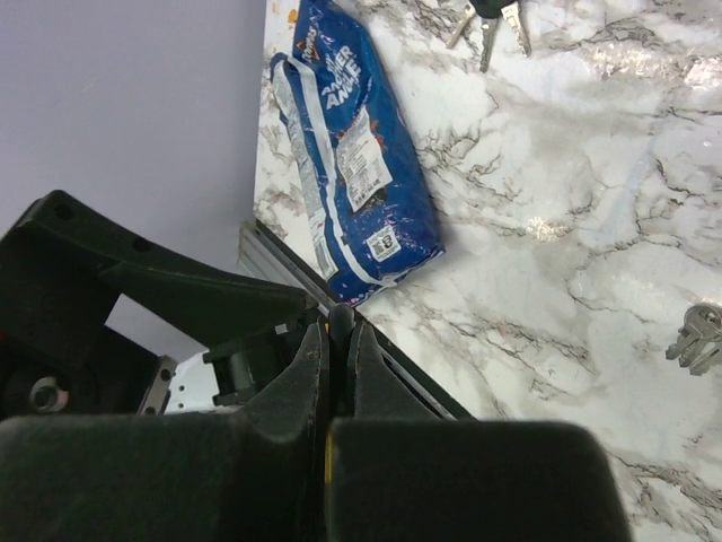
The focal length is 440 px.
quick q: the spot at pixel (319,62) under 10 in from the cam?
A: Yes B: No
Answer:
B
quick q: the spot at pixel (505,329) under 7.2 in from the cam?
A: Yes B: No
Answer:
B
quick q: the spot at pixel (148,272) under 5 in from the cam?
A: Yes B: No
Answer:
B
quick q: the spot at pixel (681,352) under 4 in from the cam?
A: Yes B: No
Answer:
B
